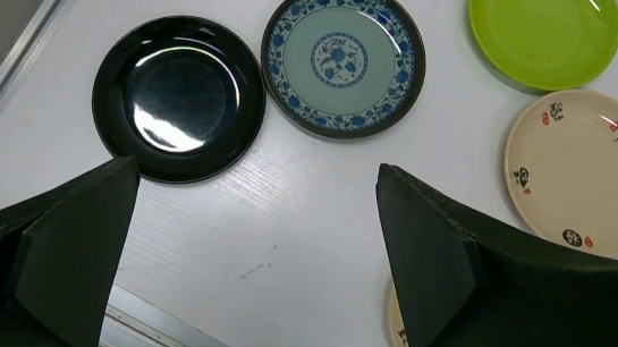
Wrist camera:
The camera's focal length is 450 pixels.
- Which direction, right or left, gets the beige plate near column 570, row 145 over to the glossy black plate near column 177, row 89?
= left
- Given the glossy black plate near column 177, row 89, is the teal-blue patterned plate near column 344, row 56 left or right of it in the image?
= right
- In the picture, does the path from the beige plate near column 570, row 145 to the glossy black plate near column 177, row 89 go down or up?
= up
